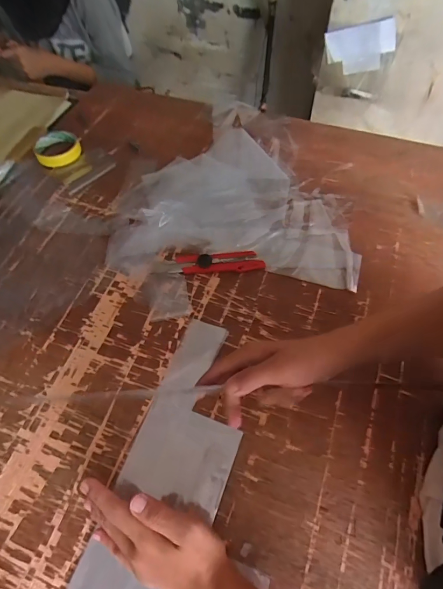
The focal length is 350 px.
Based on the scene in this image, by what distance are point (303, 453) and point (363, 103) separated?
0.85m

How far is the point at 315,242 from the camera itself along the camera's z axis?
21.91 inches

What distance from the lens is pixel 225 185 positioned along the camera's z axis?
0.61 m

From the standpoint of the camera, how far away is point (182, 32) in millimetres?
1144

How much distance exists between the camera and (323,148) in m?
0.67

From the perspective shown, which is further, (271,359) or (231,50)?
(231,50)

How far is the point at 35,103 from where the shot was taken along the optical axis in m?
0.86

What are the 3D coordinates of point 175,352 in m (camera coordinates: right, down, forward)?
(-0.063, 0.080, 0.476)

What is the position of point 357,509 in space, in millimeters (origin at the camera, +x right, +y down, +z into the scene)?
(145, 231, 373)

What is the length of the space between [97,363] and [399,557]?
1.333 feet

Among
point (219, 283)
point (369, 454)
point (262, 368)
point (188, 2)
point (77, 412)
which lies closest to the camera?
point (262, 368)

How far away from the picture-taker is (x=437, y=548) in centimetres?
33.0

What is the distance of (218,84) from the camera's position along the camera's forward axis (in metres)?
1.25

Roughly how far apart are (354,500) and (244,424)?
14.1 centimetres

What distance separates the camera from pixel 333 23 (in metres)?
0.75

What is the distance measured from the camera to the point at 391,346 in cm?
34.3

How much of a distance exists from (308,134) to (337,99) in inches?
11.92

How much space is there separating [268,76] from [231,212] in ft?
2.25

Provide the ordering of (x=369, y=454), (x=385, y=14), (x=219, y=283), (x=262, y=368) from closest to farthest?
(x=262, y=368) → (x=369, y=454) → (x=219, y=283) → (x=385, y=14)

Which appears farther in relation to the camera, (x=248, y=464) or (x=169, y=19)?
(x=169, y=19)

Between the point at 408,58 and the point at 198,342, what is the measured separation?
2.603 feet

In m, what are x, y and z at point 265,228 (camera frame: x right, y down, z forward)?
(0.071, -0.107, 0.566)

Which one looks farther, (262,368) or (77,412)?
(77,412)
